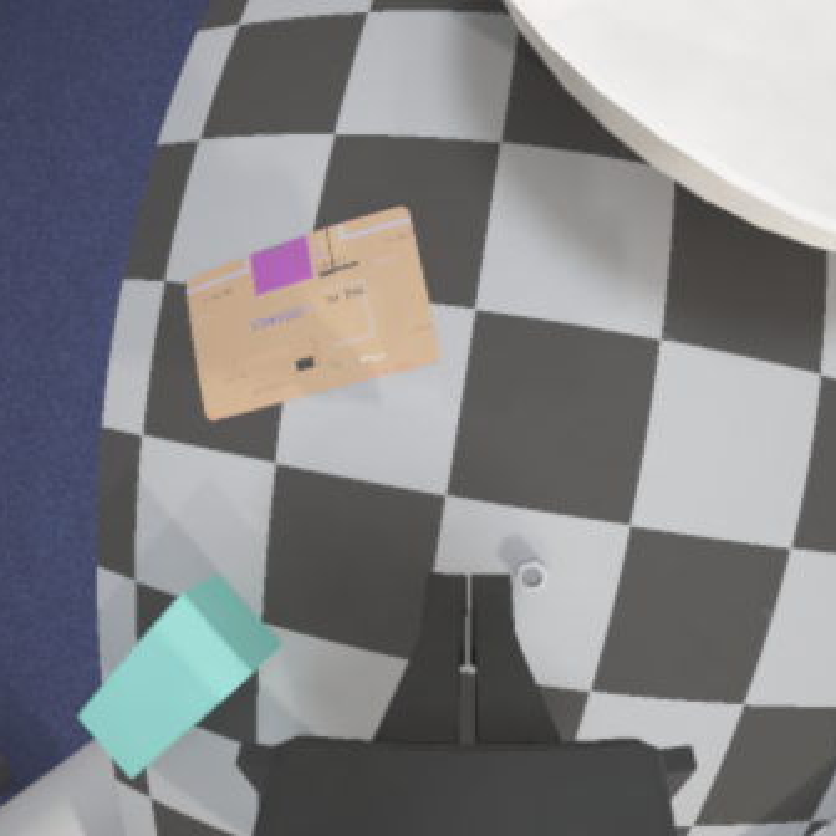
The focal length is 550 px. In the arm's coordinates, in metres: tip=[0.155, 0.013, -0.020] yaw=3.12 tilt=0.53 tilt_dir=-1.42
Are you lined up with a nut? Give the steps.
Nut: pixel (533, 585)
Where the gripper would land: (479, 550)
Error right in the picture ~ 0.017 m
Error up in the picture ~ -0.010 m
Picture right, in the arm's axes = (cos(yaw), sin(yaw)) = (cos(3.12), sin(3.12)) = (-1.000, 0.022)
Picture up, in the arm's axes = (-sin(yaw), cos(yaw)) = (-0.022, -1.000)
Move = error right * picture right + error up * picture up = 0.017 * (-1.000, 0.022) + (-0.010) * (-0.022, -1.000) = (-0.017, 0.010) m
Target = tip + move = (0.155, 0.013) + (-0.017, 0.010) = (0.138, 0.023) m
Distance to move = sqrt((-0.017)**2 + 0.010**2) = 0.01972 m
Lined up (within 0.02 m)? 0.01972 < 0.02, so yes
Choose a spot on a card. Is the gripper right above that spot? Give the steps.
Card: pixel (312, 314)
Where the gripper would land: (479, 550)
Error right in the picture ~ -0.055 m
Error up in the picture ~ 0.076 m
Picture right, in the arm's axes = (cos(yaw), sin(yaw)) = (cos(3.12), sin(3.12)) = (-1.000, 0.022)
Picture up, in the arm's axes = (-sin(yaw), cos(yaw)) = (-0.022, -1.000)
Move = error right * picture right + error up * picture up = -0.055 * (-1.000, 0.022) + 0.076 * (-0.022, -1.000) = (0.053, -0.077) m
Target = tip + move = (0.155, 0.013) + (0.053, -0.077) = (0.208, -0.064) m
Distance to move = sqrt(0.053**2 + (-0.077)**2) = 0.093 m
Lined up (within 0.02 m)? 0.093 >= 0.02, so no
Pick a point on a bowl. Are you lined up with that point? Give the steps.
Bowl: pixel (809, 90)
Where the gripper would land: (479, 550)
Error right in the picture ~ 0.125 m
Error up in the picture ~ 0.166 m
Picture right, in the arm's axes = (cos(yaw), sin(yaw)) = (cos(3.12), sin(3.12)) = (-1.000, 0.022)
Picture up, in the arm's axes = (-sin(yaw), cos(yaw)) = (-0.022, -1.000)
Move = error right * picture right + error up * picture up = 0.125 * (-1.000, 0.022) + 0.166 * (-0.022, -1.000) = (-0.129, -0.163) m
Target = tip + move = (0.155, 0.013) + (-0.129, -0.163) = (0.026, -0.150) m
Distance to move = sqrt((-0.129)**2 + (-0.163)**2) = 0.208 m
Lined up (within 0.02 m)? 0.208 >= 0.02, so no
